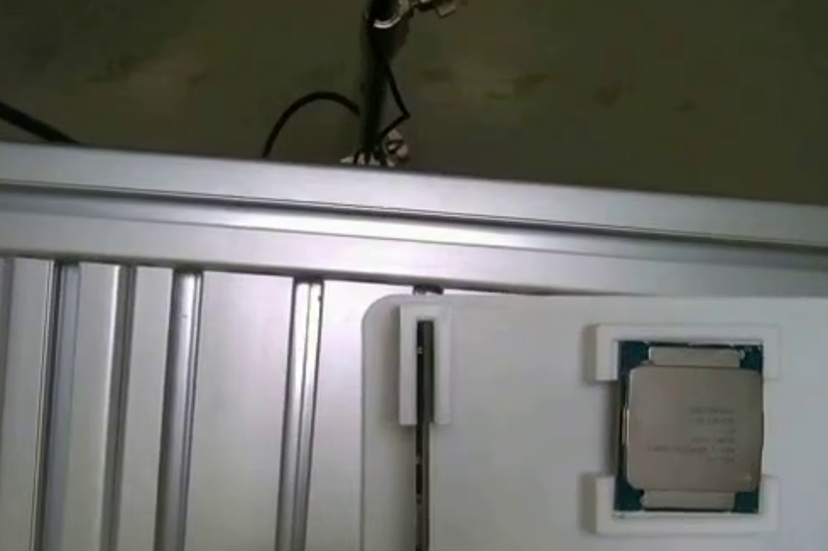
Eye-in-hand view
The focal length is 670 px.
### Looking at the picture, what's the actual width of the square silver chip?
Approximately 4.2 centimetres.

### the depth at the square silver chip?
Approximately 20.0 centimetres.

